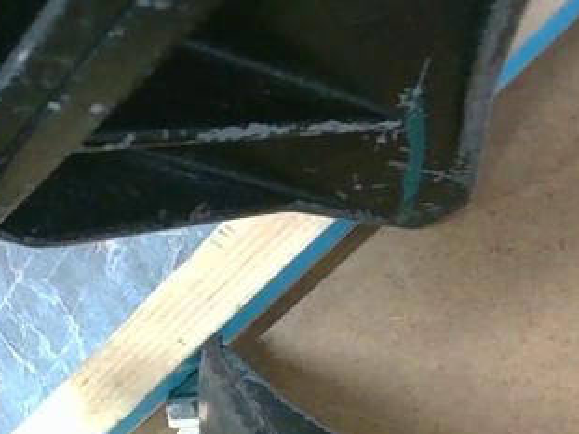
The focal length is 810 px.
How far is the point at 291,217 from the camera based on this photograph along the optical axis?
14.9cm

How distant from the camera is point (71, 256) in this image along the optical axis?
0.182 metres

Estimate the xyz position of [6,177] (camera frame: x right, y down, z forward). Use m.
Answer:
(-0.027, -0.004, 0.075)

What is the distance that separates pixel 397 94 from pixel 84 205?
4.0 cm

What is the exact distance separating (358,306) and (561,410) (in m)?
0.035

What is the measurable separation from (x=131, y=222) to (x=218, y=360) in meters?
0.038

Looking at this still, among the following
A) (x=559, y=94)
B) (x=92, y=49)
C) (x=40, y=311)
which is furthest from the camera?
(x=40, y=311)

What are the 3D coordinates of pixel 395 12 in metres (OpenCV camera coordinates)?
(0.010, -0.020, 0.087)

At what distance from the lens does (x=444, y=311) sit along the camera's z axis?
0.143 meters

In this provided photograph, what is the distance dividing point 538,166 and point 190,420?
0.074 m

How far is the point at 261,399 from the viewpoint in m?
0.111

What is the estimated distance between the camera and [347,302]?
14.9cm

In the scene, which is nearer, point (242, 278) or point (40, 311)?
point (242, 278)

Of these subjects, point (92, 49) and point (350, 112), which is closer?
point (92, 49)

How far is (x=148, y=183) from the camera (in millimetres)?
105

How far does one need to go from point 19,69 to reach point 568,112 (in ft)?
0.330

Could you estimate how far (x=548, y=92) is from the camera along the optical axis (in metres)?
0.140

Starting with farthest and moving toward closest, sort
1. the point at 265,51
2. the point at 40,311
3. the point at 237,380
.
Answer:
the point at 40,311 → the point at 237,380 → the point at 265,51

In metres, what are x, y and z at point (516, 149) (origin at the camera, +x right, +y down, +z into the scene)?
(0.035, -0.010, 0.141)

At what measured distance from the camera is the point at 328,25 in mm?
87

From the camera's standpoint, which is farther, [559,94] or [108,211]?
[559,94]

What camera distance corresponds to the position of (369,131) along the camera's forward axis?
0.105m

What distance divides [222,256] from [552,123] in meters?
0.059
